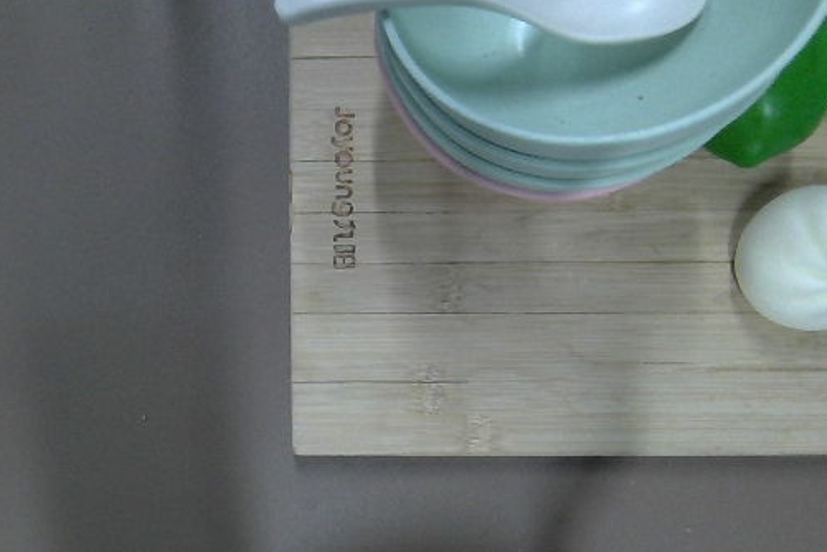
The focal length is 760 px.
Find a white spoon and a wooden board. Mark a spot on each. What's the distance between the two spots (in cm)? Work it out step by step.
White spoon: at (580, 2), depth: about 26.5 cm
Wooden board: at (481, 321), depth: about 34.1 cm
Gap across the image: about 10.8 cm
Depth gap = 34.1 - 26.5 = 7.6 cm
Distance = sqrt(gap across the image^2 + depth gap^2) = sqrt(10.8^2 + 7.6^2) = 13.2 cm
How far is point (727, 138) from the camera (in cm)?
30.0
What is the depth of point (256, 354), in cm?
35.6
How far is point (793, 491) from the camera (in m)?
0.348
